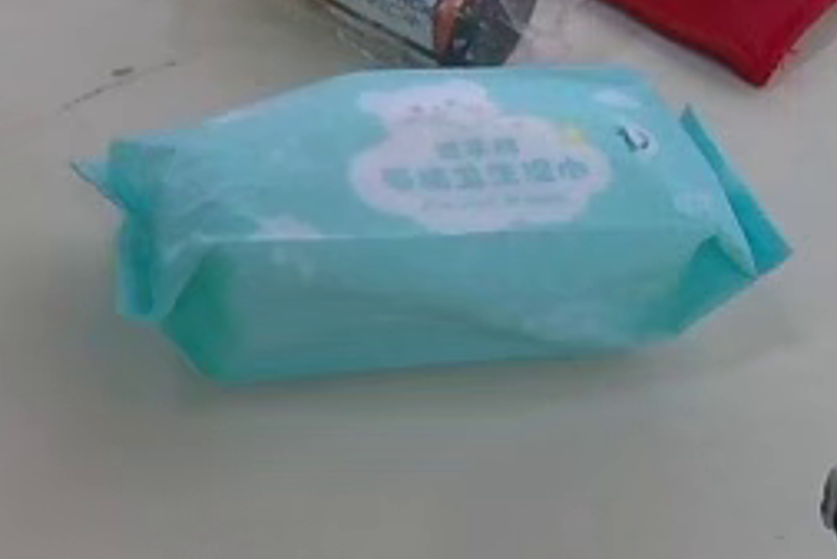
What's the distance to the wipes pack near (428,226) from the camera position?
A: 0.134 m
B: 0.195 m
B
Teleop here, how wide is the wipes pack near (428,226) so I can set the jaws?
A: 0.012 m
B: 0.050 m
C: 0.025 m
B
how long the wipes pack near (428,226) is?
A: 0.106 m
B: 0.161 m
A
